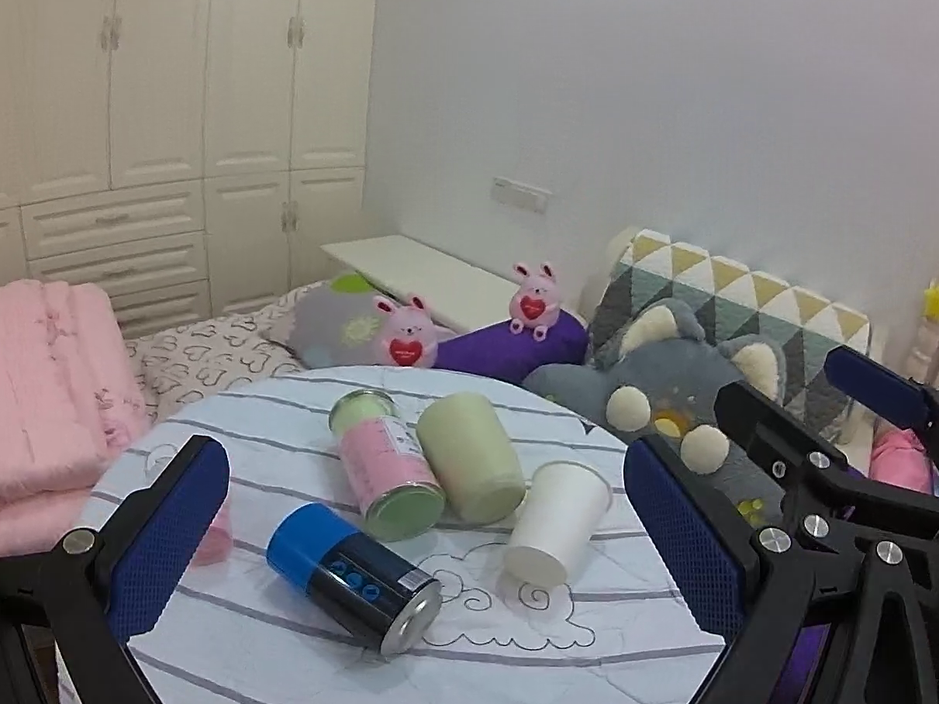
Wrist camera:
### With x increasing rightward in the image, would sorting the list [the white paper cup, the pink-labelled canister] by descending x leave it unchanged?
Yes

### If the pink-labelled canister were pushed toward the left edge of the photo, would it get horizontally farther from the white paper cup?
Yes

